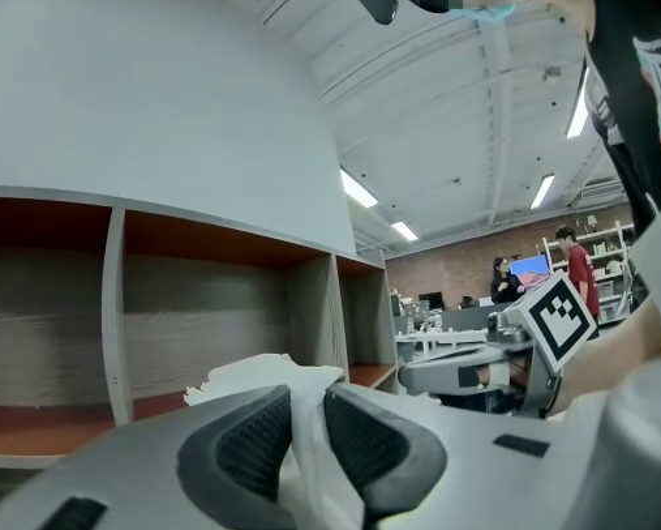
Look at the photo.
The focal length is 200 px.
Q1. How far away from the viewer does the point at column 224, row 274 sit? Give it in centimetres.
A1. Somewhere near 30.7cm.

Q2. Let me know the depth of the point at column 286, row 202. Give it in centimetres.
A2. The depth is 48.2cm.

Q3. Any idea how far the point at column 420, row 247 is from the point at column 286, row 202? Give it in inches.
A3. About 191.8in.

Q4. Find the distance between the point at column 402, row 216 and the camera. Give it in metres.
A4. The camera is 3.724m from the point at column 402, row 216.

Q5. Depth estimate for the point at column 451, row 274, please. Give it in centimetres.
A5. 430.6cm, roughly.

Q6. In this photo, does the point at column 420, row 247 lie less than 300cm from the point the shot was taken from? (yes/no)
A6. No

